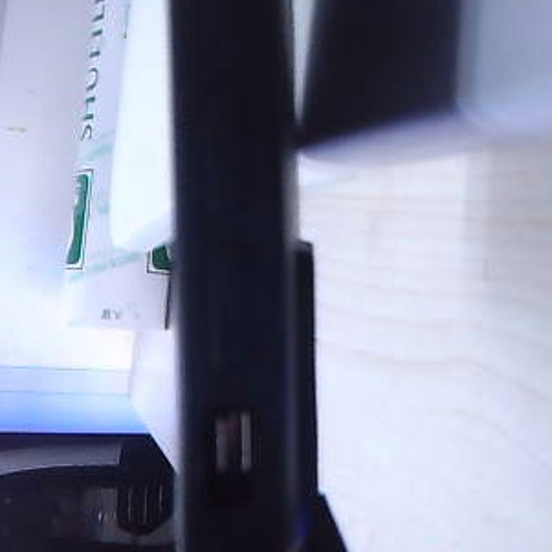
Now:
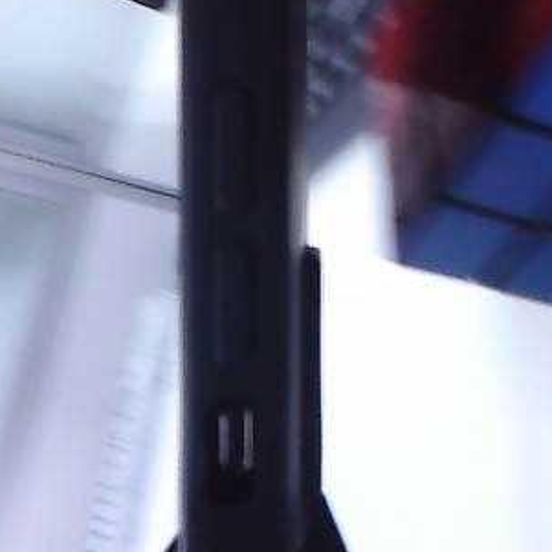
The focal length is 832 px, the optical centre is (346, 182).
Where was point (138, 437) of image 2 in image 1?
out of view
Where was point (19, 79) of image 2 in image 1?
out of view
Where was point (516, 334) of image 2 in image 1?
out of view
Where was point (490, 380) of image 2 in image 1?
out of view
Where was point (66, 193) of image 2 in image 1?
out of view
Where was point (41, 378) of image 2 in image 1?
out of view
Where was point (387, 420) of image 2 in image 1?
out of view
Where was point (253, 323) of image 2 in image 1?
on the gripper
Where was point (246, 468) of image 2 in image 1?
on the gripper
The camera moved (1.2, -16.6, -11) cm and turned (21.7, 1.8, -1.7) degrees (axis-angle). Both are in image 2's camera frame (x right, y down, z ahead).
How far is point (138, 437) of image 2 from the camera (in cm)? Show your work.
Match in image 1: out of view, so can't triangulate
Depth ≈ 67.3 cm
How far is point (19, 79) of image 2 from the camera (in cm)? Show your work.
Match in image 1: out of view, so can't triangulate
Depth ≈ 72.3 cm
